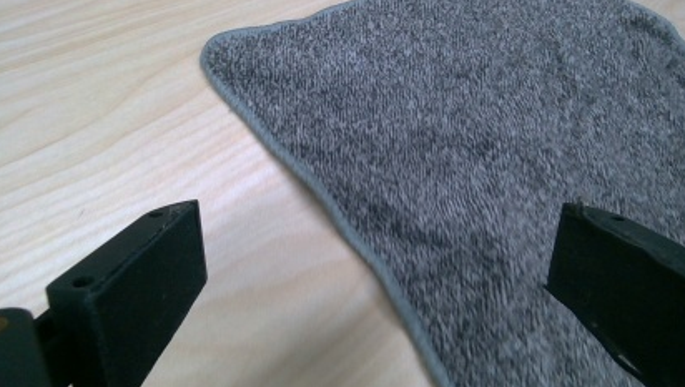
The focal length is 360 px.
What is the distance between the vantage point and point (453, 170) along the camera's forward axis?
0.176m

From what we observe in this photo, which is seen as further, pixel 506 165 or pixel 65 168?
pixel 506 165

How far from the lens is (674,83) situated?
0.728ft

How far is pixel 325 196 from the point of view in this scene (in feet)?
0.529

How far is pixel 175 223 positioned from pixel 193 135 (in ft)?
0.321

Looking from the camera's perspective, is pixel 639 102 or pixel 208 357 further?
pixel 639 102

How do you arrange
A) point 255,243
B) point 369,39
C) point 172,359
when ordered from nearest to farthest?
point 172,359
point 255,243
point 369,39

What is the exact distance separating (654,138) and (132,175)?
266 mm

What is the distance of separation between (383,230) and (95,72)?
0.157m

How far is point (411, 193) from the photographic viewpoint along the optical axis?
0.549 ft

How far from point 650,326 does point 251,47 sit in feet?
0.636

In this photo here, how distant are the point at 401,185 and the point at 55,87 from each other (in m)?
0.168

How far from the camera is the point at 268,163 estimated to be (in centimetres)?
16.5

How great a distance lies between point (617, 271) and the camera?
0.074 meters

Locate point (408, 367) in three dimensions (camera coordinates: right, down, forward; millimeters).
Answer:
(25, 67, 136)

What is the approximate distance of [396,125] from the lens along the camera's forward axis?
0.599 ft

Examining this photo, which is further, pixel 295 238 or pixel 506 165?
pixel 506 165

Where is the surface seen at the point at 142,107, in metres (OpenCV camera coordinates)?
(-0.094, -0.041, 0.169)

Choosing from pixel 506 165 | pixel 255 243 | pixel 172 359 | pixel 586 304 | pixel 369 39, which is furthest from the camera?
pixel 369 39

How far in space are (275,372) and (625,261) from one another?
0.113 m

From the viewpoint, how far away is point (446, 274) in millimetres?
153

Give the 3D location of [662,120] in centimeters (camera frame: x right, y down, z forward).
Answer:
(18.3, -4.2, 20.4)

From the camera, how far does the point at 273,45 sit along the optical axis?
195 mm
